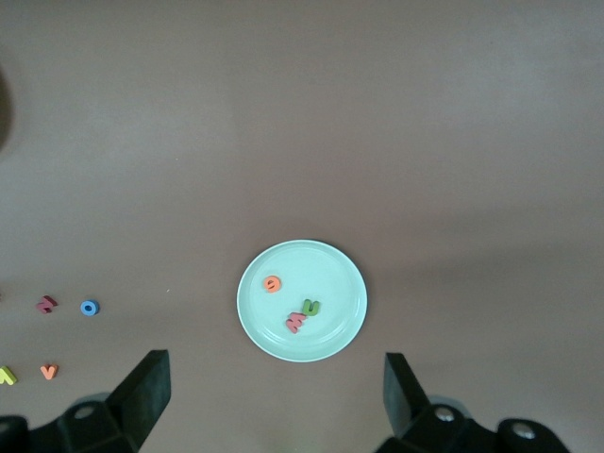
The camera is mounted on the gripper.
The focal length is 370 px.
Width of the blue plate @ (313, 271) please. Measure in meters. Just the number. 0.20
